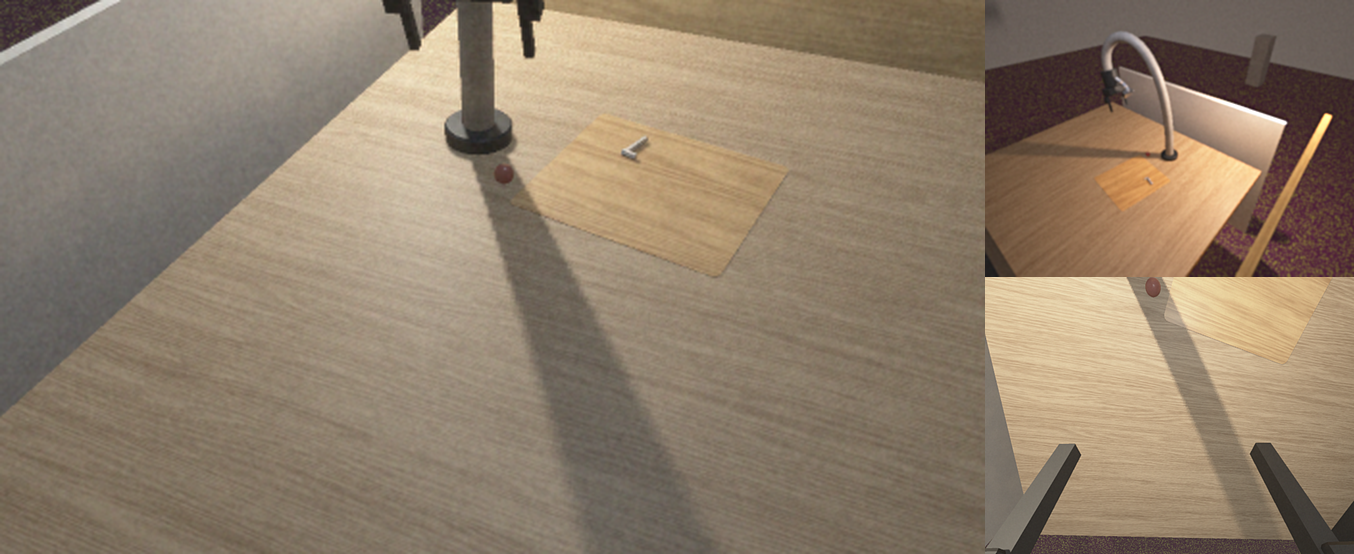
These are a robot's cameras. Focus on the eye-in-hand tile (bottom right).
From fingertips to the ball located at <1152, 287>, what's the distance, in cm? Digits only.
26.2
